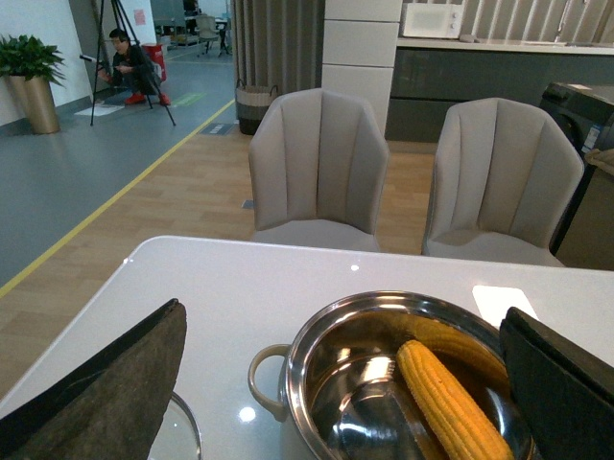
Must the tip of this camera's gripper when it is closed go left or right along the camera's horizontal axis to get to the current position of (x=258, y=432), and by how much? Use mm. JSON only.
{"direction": "left", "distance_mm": 65}

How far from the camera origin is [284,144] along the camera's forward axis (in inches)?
53.40

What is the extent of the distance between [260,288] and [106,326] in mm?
252

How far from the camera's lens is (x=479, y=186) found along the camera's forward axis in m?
1.31

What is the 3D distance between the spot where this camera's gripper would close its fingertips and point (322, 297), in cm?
57.3

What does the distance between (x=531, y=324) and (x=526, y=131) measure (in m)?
1.38

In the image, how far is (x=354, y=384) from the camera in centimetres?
44.4

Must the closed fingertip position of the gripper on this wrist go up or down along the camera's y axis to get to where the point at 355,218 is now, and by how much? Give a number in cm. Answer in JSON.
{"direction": "up", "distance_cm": 8.5}

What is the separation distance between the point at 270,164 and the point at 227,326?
830 mm

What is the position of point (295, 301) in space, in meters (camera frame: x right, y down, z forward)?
(-0.019, 0.114, 0.659)

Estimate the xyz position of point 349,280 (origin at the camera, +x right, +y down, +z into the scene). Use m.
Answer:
(0.080, 0.084, 0.711)

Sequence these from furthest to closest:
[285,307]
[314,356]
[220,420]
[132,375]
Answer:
[285,307] → [220,420] → [314,356] → [132,375]

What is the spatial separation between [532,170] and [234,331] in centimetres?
116.8

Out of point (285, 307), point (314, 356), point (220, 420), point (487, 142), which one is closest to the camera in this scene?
point (314, 356)

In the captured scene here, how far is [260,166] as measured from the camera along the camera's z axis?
1309mm

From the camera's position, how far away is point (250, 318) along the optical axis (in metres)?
0.62

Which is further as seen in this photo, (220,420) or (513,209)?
(513,209)

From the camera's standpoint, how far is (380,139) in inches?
49.49

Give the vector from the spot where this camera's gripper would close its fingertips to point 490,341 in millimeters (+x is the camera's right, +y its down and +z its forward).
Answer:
(184, 90, 295)

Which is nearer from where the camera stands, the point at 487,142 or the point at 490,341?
the point at 490,341

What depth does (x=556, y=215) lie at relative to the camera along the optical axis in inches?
50.14

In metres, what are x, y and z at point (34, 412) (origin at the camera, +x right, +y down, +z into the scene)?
(-0.044, 0.029, 0.062)

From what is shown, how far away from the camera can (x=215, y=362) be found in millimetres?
537

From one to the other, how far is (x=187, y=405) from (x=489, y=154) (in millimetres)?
1207

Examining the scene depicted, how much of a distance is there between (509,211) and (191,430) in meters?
1.30

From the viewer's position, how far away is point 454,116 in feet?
4.05

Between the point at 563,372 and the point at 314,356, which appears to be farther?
the point at 314,356
